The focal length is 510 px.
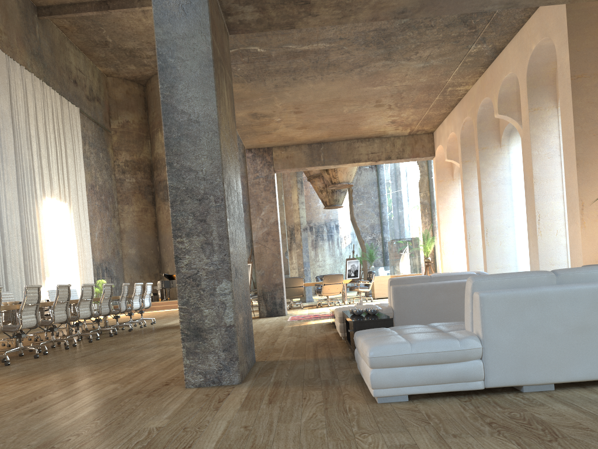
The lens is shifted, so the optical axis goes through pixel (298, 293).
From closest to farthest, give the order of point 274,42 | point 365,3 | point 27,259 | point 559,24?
point 365,3 < point 559,24 < point 274,42 < point 27,259

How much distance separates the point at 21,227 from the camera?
16.4m

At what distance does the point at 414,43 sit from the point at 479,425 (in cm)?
603

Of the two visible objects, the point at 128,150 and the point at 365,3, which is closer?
the point at 365,3

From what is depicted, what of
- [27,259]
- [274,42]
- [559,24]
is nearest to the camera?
[559,24]

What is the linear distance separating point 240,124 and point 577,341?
816cm

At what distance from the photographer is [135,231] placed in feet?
84.9

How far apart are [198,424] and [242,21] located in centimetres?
382

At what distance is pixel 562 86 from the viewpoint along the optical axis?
5833mm

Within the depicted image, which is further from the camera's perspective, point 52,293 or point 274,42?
point 52,293

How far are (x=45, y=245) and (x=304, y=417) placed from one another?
17416 mm

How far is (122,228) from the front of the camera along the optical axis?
83.8 feet

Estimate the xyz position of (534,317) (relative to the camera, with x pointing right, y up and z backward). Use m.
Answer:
(1.40, -0.14, -3.05)

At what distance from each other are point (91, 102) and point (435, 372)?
2432 centimetres

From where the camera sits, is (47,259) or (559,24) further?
(47,259)

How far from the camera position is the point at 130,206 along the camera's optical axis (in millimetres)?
25765

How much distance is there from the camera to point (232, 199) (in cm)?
440

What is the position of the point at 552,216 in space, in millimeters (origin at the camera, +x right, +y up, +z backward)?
(3343, 1021, -6777)

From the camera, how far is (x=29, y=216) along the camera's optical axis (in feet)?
55.6

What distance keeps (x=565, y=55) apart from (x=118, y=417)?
591 centimetres

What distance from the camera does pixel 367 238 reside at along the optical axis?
59.3ft

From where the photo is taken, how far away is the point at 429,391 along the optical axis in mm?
3082

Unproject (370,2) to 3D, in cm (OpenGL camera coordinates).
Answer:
(65, 266, -470)
